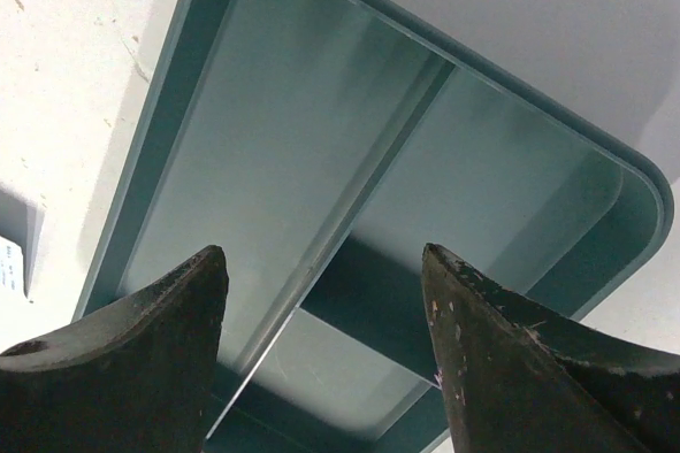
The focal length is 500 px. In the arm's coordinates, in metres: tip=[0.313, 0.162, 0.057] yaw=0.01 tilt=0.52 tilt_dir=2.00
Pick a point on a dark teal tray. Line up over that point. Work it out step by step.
Dark teal tray: pixel (340, 144)
Spot straight below the gripper: (349, 198)
Offset right in the picture ≈ -0.004 m
Offset up in the picture ≈ 0.022 m
Picture right, in the arm's axes = (cos(yaw), sin(yaw)) = (cos(0.01), sin(0.01)) = (1.000, 0.010)
Picture up, in the arm's axes = (-sin(yaw), cos(yaw)) = (-0.010, 1.000)
Move = offset right × picture right + offset up × picture up = -0.004 × (1.000, 0.010) + 0.022 × (-0.010, 1.000) = (-0.004, 0.022) m
Target = tip + move = (0.313, 0.162) + (-0.004, 0.022) = (0.309, 0.184) m
Length of the move = √((-0.004)² + 0.022²) = 0.022 m
Lined up already (within 0.02 m)? 0.022 ≥ 0.02, so no
